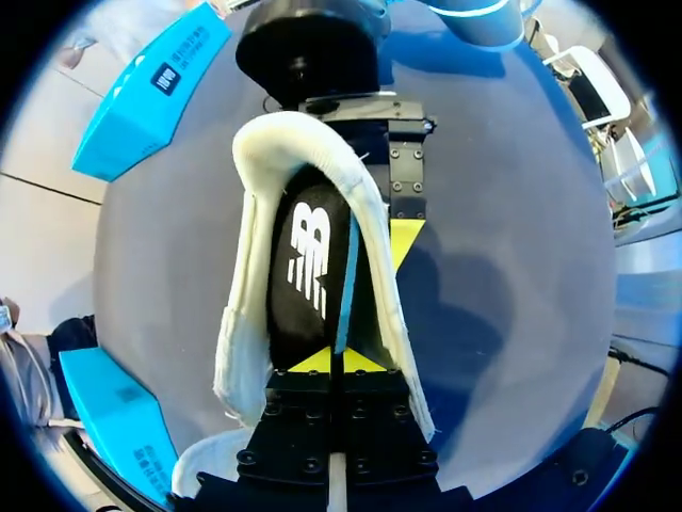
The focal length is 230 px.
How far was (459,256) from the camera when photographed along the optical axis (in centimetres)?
16.1

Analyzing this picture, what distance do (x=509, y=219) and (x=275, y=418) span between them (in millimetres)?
214

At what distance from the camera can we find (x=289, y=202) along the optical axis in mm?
110

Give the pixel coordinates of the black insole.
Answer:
(306, 333)

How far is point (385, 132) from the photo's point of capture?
0.118m

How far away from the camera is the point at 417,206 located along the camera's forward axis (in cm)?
11.7

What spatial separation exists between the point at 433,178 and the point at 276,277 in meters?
0.147

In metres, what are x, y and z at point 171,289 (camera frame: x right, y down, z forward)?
(-0.204, 0.034, 0.218)

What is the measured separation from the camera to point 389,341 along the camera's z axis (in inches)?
3.57

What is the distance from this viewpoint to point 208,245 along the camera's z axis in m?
0.209

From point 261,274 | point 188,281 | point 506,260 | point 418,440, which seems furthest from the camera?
point 188,281

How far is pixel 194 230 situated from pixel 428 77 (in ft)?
1.048

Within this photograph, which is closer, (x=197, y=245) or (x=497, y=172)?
(x=497, y=172)

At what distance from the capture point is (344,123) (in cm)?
11.4

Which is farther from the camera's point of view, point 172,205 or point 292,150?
point 172,205

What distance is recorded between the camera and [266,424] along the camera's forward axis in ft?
0.197

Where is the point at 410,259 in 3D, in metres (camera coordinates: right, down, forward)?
(0.056, -0.001, 0.168)
